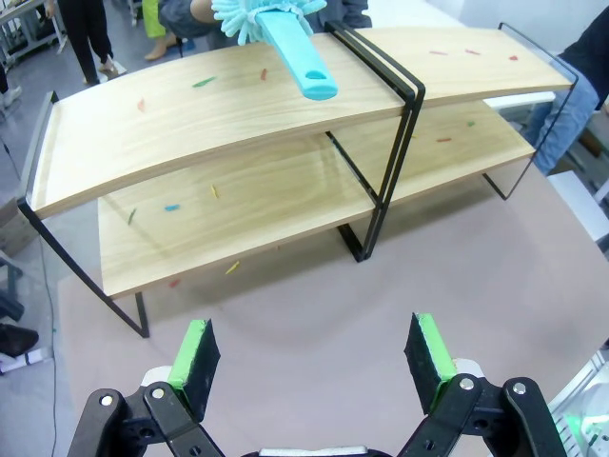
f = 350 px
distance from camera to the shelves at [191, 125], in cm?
31.1 cm
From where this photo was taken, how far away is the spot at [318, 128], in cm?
32.2 cm
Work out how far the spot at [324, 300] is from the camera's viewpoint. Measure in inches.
22.9 in
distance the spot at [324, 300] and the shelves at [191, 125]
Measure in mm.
376 mm
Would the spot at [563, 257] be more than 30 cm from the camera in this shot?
Yes
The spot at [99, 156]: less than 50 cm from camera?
Yes
